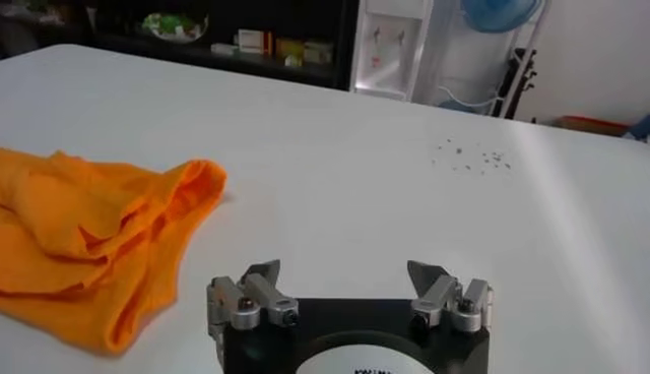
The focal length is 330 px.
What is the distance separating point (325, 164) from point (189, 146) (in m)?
0.190

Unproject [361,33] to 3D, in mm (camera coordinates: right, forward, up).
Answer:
(140, 1440, 674)

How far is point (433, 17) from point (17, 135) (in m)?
1.598

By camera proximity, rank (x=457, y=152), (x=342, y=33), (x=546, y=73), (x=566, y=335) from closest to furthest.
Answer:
1. (x=566, y=335)
2. (x=457, y=152)
3. (x=342, y=33)
4. (x=546, y=73)

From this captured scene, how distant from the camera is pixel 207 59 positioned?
174.6cm

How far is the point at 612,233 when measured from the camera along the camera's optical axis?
38.4 cm

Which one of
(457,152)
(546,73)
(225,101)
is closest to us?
(457,152)

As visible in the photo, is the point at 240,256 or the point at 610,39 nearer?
the point at 240,256

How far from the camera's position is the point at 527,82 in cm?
162.8

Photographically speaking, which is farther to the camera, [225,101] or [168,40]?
[168,40]

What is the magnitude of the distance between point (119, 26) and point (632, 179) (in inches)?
91.21

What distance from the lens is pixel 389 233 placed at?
0.358 metres

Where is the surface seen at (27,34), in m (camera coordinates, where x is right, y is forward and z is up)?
(-1.874, 2.063, 0.960)

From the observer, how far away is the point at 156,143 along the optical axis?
0.456m

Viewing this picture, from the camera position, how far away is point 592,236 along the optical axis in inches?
14.89

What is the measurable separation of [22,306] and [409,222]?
1.158ft

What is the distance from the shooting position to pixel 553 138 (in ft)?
1.838

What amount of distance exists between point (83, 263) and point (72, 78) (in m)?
0.491

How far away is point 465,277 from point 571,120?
1.964 m

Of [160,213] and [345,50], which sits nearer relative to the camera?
[160,213]

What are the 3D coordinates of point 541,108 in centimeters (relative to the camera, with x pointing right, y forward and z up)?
(117.4, 181.8, 44.1)

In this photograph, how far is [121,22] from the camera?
1.875 metres

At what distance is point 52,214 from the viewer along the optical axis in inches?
12.22
